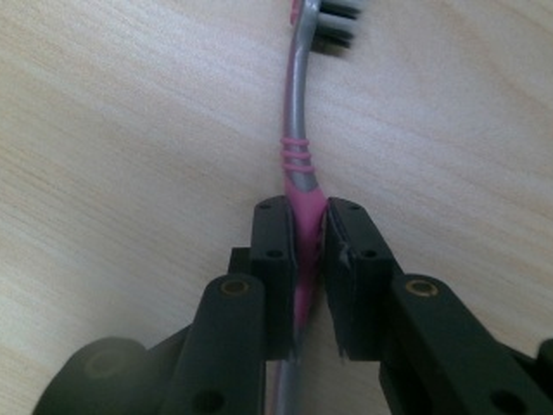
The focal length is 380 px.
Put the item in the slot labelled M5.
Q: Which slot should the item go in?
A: M5
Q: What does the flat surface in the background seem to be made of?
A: Light wood or wood laminate
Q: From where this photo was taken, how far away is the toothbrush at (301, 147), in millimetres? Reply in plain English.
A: That's 101 millimeters.
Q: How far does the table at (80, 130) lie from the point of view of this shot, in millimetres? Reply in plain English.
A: It's about 110 millimeters away.
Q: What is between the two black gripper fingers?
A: A pink and grey toothbrush
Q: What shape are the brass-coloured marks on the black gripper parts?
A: Round rings
